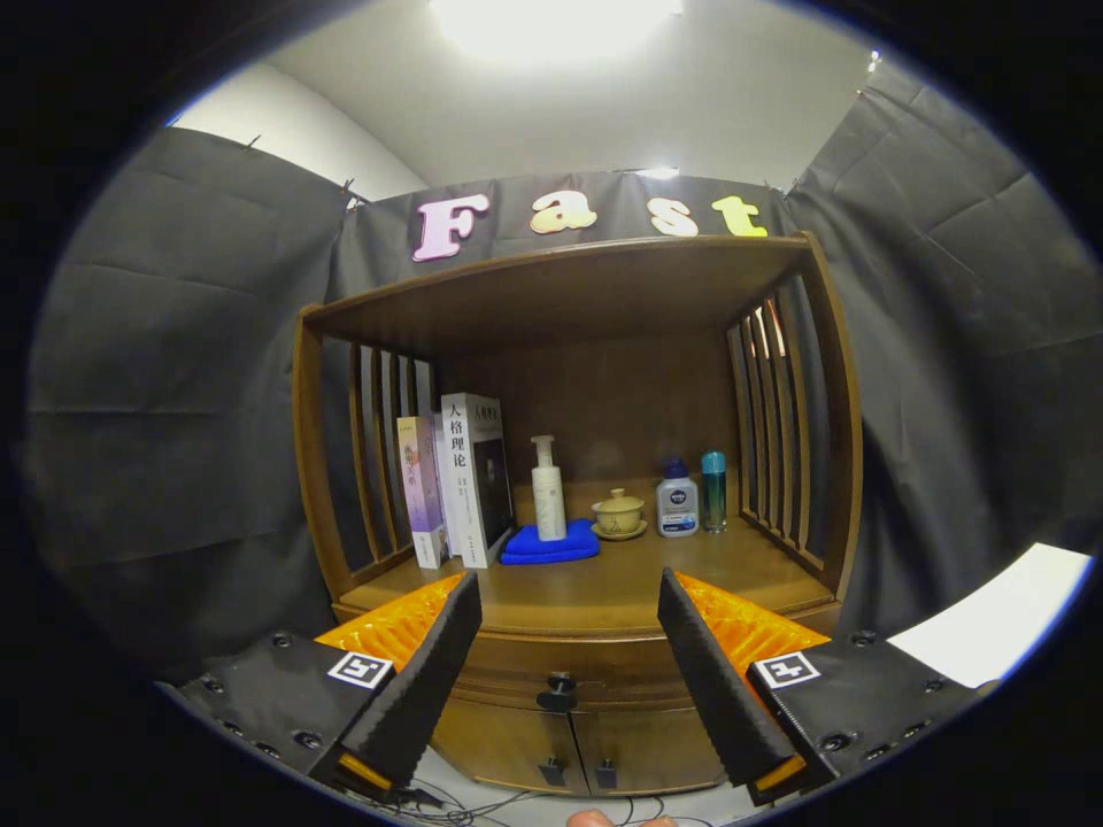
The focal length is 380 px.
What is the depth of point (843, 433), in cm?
27.0
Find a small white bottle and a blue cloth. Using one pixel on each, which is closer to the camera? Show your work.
Small white bottle: at (547, 474), depth ≈ 55.0 cm
Blue cloth: at (526, 549), depth ≈ 48.5 cm
Comparison: 48.5 < 55.0
Closer: blue cloth
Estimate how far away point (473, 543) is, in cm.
46.0
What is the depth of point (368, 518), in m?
0.425
